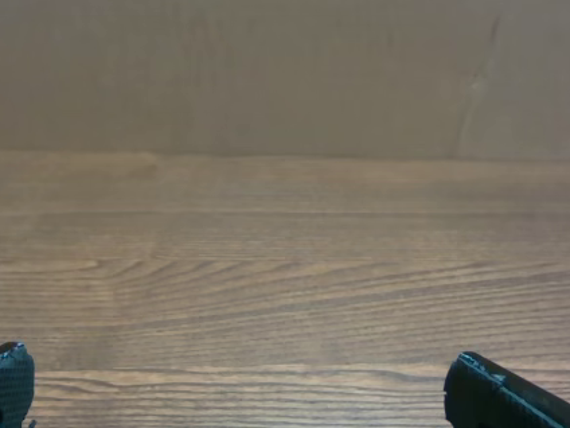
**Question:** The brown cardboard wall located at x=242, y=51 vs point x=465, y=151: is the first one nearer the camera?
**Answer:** Yes

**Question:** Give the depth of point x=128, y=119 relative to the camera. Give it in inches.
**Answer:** Looks like 22.0 in.

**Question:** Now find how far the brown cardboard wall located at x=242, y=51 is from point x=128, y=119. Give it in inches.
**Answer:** Estimated: 6.8 in.

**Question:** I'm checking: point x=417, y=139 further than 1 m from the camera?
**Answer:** No

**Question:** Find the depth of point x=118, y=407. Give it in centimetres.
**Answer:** Estimated at 25.9 cm.

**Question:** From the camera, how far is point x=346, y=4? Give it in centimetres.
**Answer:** I'd say 52.9 cm.

